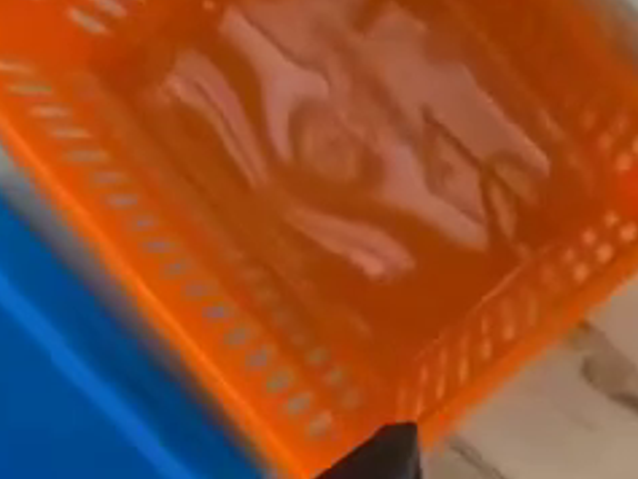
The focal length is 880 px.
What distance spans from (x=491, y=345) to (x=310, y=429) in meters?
0.047

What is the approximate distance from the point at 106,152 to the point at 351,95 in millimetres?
65

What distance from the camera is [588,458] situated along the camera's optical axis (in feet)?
0.755

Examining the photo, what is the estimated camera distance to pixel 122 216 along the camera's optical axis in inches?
8.72

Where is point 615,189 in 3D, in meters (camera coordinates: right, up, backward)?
(0.074, 0.013, -0.212)

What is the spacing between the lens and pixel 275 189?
25.5 cm

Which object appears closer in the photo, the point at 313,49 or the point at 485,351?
the point at 485,351

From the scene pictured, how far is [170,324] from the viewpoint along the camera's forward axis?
0.202 meters

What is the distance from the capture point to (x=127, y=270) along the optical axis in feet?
0.677

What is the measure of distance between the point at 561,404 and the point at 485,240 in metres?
0.050

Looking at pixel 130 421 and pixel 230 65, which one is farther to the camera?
pixel 230 65

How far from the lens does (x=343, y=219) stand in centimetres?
25.0

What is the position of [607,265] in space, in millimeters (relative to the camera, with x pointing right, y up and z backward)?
(62, -5, -180)

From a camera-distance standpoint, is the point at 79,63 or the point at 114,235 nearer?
the point at 114,235

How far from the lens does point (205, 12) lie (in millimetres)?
260

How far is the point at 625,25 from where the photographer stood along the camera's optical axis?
22.8 centimetres

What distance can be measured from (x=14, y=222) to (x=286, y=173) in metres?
0.078

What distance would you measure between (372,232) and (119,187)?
0.066 meters

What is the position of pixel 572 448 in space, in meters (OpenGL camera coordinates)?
(0.070, -0.058, -0.231)

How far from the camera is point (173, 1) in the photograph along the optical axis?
0.261 meters
